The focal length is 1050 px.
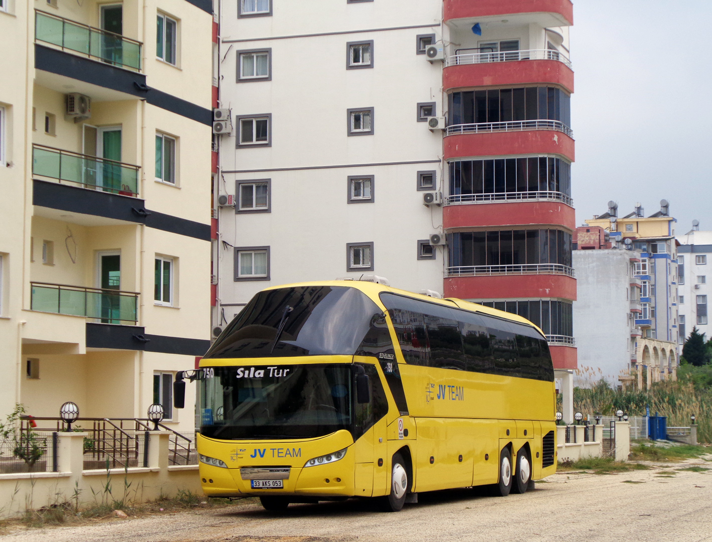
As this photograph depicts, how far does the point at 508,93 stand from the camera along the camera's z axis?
45562 millimetres

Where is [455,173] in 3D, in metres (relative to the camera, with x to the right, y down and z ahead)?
(4.39, -4.28, 46.19)

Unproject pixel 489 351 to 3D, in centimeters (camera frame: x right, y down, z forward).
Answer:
(294, 178, 2311)

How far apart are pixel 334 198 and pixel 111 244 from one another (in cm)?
2168

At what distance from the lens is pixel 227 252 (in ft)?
162

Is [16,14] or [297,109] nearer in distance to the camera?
[16,14]

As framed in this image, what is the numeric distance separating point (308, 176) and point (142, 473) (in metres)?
30.7

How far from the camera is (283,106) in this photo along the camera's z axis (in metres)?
49.5

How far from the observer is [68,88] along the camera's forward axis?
2664 cm

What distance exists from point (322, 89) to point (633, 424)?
21.2 meters

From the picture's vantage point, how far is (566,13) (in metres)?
46.6

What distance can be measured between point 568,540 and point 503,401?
31.6ft

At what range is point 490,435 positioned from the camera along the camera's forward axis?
22.8m

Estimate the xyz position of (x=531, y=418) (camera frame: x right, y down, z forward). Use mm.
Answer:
(4283, 3596, 25594)

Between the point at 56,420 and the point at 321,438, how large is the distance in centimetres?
854

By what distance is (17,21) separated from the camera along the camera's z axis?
23.5m

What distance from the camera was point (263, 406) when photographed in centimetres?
1744

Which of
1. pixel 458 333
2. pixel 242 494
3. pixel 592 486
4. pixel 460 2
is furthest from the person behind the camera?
pixel 460 2

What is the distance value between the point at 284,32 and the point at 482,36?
9.49 metres

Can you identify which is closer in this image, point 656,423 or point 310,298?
point 310,298

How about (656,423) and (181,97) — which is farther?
(656,423)

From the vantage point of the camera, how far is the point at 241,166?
49.8m

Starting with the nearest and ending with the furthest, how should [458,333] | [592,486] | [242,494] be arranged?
1. [242,494]
2. [458,333]
3. [592,486]
